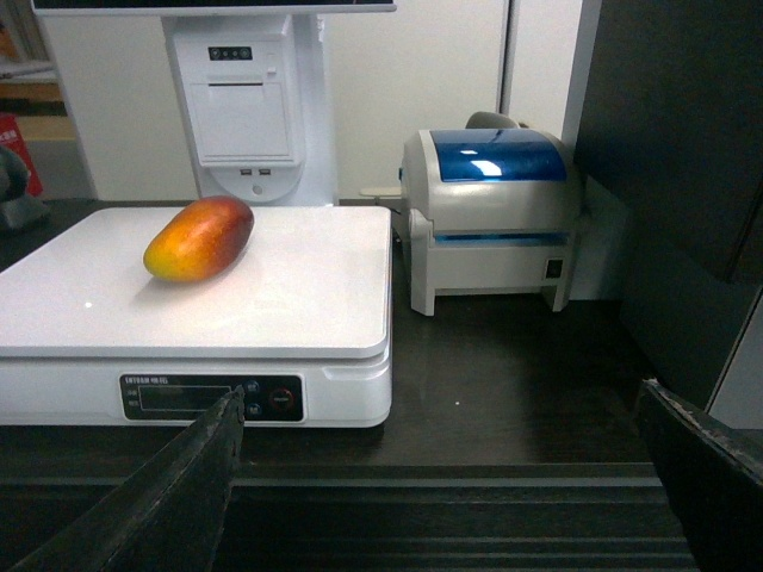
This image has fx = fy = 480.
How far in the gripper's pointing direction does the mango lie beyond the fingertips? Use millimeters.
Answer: 276
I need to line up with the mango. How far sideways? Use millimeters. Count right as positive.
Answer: -166
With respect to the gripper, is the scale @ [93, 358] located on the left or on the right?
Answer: left
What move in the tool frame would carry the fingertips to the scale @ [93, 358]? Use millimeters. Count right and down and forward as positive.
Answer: [-222, 138, 192]
